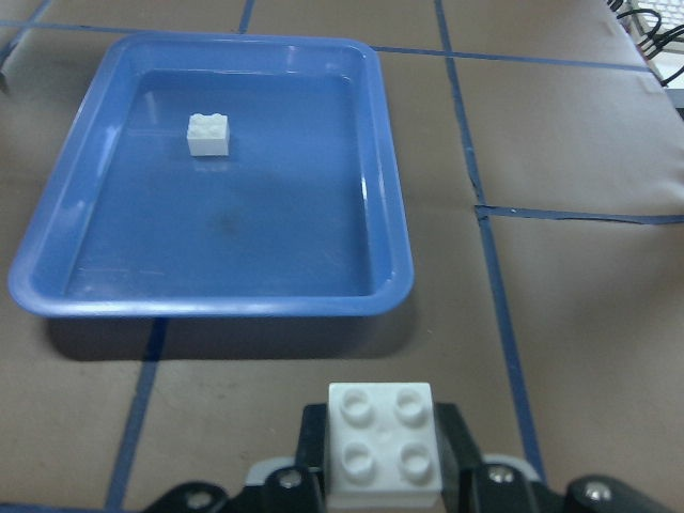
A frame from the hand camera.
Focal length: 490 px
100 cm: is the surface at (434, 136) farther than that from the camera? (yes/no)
No
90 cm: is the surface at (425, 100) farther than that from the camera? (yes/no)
No
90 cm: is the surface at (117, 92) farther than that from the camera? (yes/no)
No
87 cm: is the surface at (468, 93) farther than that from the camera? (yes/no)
No
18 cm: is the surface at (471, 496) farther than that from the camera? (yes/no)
No
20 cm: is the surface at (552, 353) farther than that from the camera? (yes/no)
Yes
